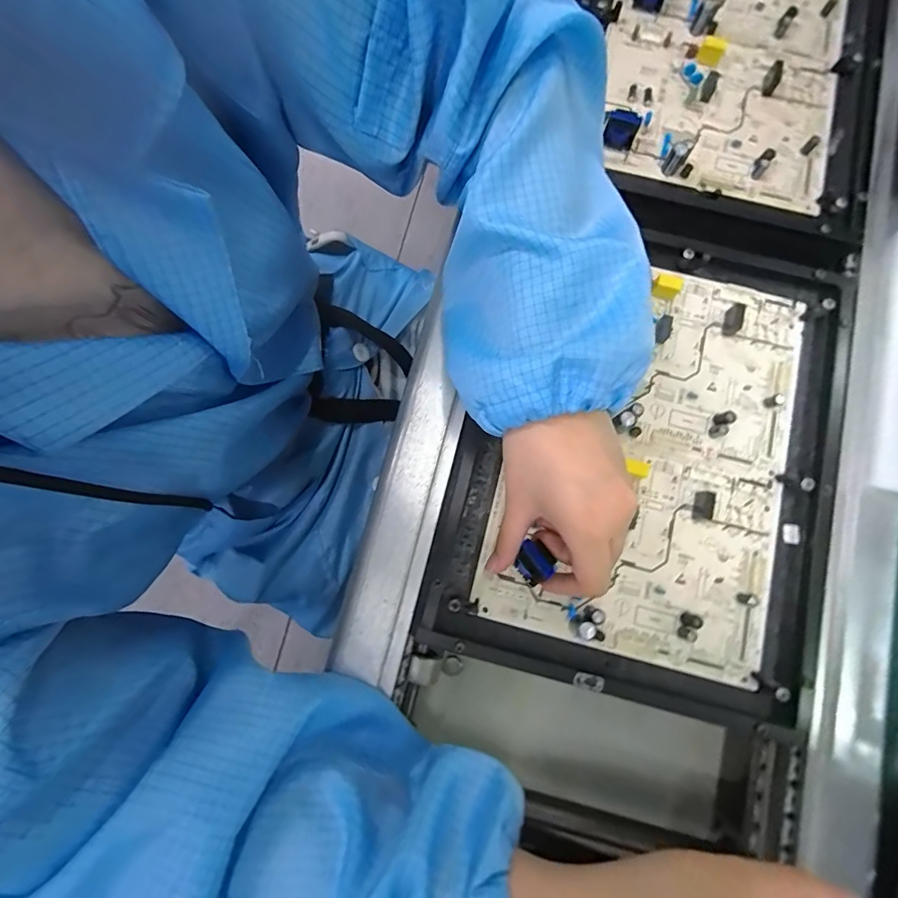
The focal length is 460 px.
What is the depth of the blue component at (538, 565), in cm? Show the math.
Edge pixels: (522, 542), (551, 577)
Real span: about 2.9 cm
Span in pixels = sqrt((551 - 522)^2 + (577 - 542)^2) = 45 px
Depth = focal length * real span / span in pixels = 460 * 2.9 / 45 = 29.6 cm
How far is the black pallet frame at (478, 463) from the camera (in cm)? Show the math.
Edge pixels: (664, 231), (664, 711)
Real span: about 34.9 cm
Span in pixels = 711 - 231 = 480 px
Depth = focal length * real span / span in pixels = 460 * 34.9 / 480 = 33.4 cm
